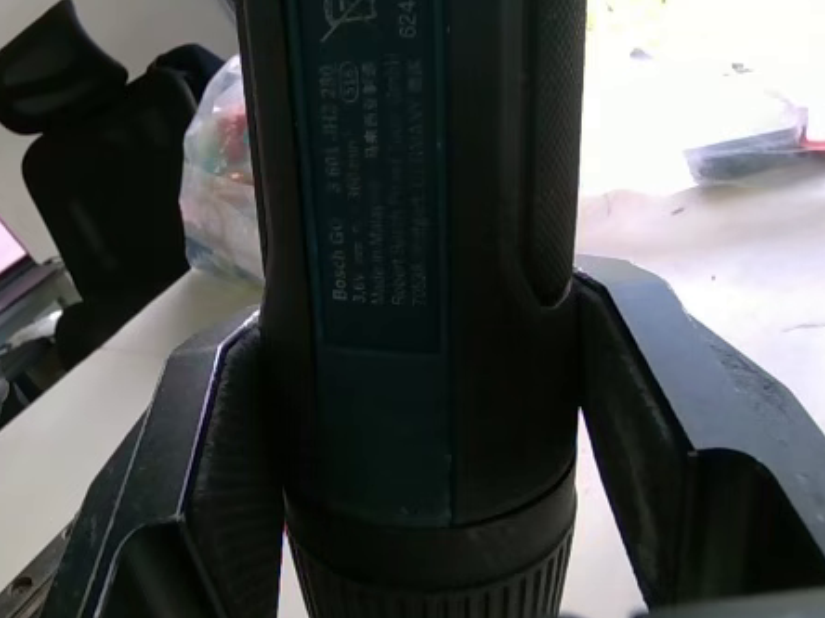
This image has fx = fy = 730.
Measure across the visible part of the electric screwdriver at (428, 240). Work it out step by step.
Actual size: about 3.1 cm
Edges: (262, 240), (573, 240)
Size in pixels = 573 - 262 = 311 px
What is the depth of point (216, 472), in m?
0.066
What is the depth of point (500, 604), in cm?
8.2
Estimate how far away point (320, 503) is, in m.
0.082
